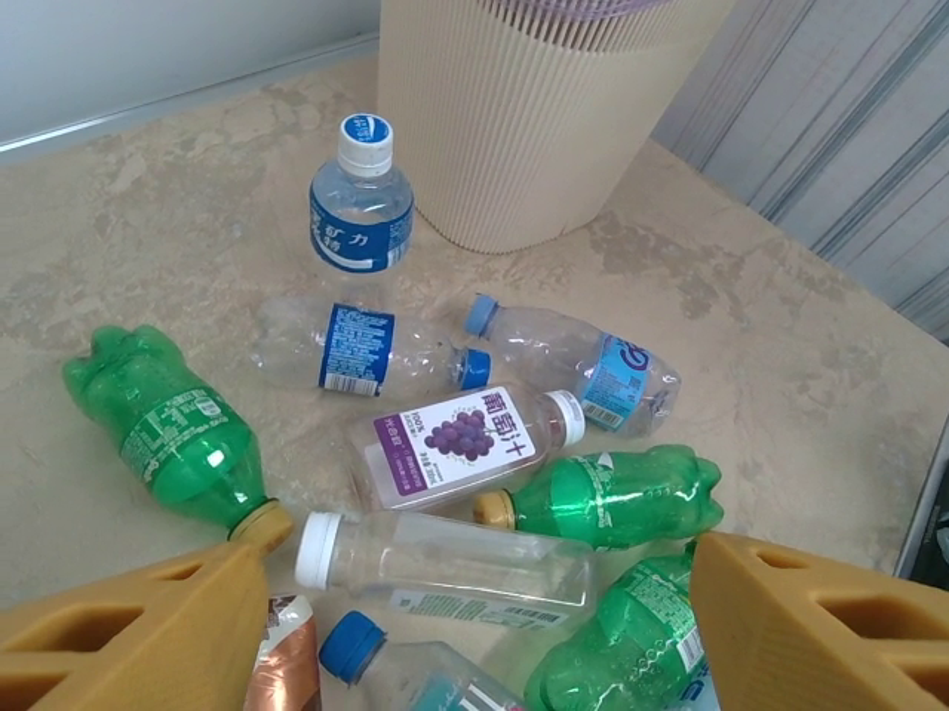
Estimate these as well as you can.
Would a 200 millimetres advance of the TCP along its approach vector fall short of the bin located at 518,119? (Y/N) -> Y
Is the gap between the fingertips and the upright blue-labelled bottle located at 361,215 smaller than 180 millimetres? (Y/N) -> N
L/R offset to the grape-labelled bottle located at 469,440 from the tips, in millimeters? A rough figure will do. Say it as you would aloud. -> left two millimetres
